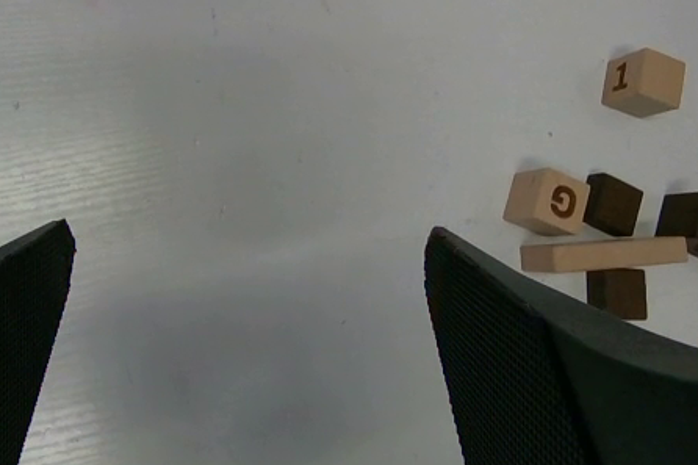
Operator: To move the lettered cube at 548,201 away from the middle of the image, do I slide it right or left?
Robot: right
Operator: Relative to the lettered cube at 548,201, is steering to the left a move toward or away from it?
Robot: away from
